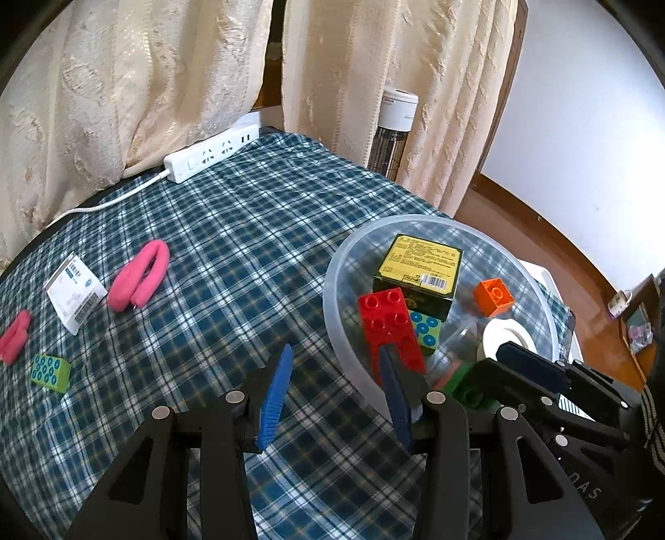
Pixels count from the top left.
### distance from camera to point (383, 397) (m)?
0.134 meters

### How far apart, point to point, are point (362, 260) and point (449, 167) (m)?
1.112 meters

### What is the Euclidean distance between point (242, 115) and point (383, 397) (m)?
0.454 meters

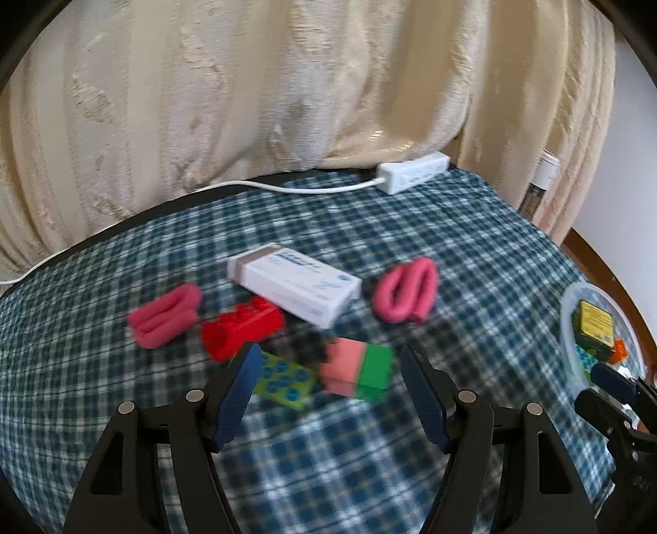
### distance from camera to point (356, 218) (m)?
0.322 meters

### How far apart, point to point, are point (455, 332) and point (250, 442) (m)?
0.196 meters

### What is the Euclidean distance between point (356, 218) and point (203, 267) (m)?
0.198 meters

